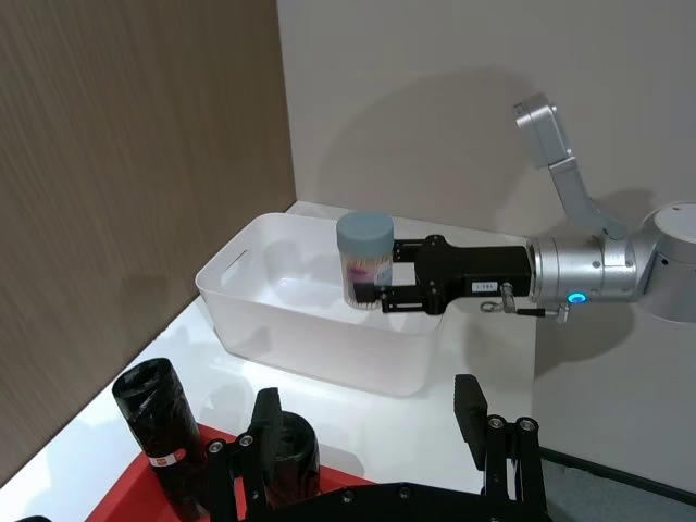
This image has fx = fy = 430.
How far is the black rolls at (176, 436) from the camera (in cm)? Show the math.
Actual size ≈ 4.6 cm
Edges: (145, 453), (198, 426)
Apparent size = √((198 - 145)² + (453 - 426)²) = 59 px
Depth = focal length × actual size / apparent size = 430 × 4.6 / 59 = 33.5 cm
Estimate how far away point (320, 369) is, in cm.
51.4
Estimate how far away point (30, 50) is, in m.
0.382
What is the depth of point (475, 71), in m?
0.670
